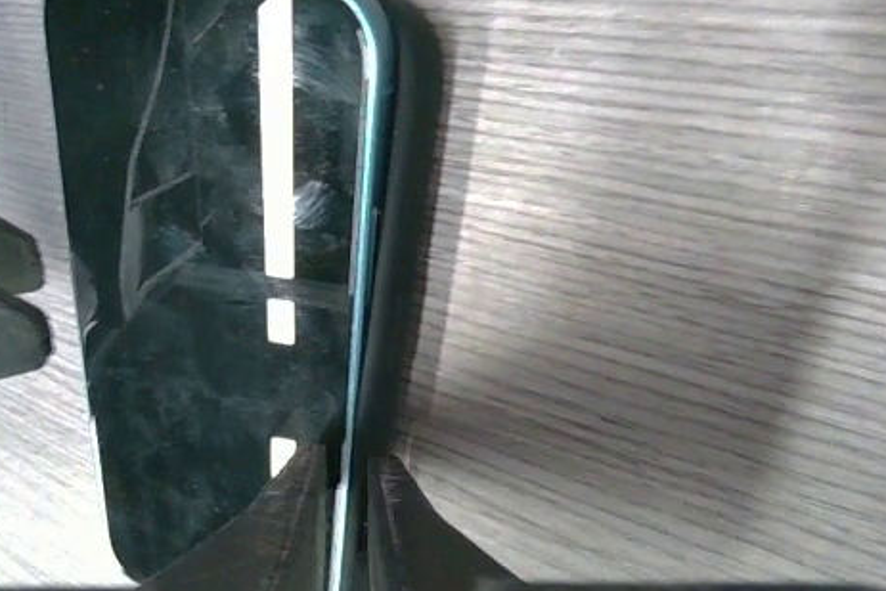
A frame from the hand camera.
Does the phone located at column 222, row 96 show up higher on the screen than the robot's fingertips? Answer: Yes.
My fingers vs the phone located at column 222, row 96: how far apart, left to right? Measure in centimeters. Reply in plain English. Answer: The off-center distance of the phone located at column 222, row 96 from the gripper centerline is 2.1 cm to the left.
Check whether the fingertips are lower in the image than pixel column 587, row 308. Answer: Yes.
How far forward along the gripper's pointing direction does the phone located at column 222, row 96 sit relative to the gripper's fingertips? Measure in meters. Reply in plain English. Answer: The fingertips would come level with the phone located at column 222, row 96 after a forward move of 0.038 m.
